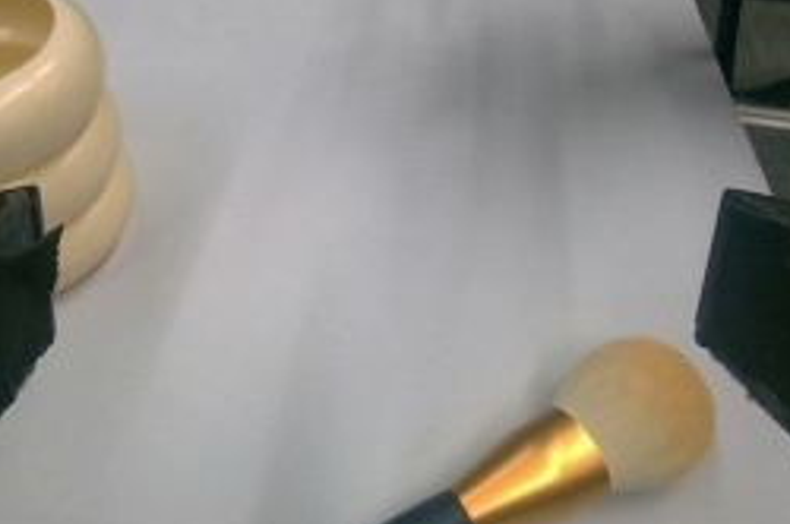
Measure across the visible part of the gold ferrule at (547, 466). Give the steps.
True size ≈ 4.5 cm
Opposite edges: (465, 508), (592, 444)
Size in the image = √((592 − 465)² + (508 − 444)²) = 142 px
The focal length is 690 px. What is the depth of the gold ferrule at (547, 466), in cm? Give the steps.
Depth = focal length × true size ÷ size in the image = 690 × 4.5 ÷ 142 = 21.9 cm
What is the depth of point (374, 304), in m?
0.276
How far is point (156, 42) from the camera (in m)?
0.398
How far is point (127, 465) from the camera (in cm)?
23.0
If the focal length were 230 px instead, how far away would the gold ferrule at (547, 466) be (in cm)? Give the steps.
Depth = focal length × true size ÷ size in the image = 230 × 4.5 ÷ 142 = 7.3 cm
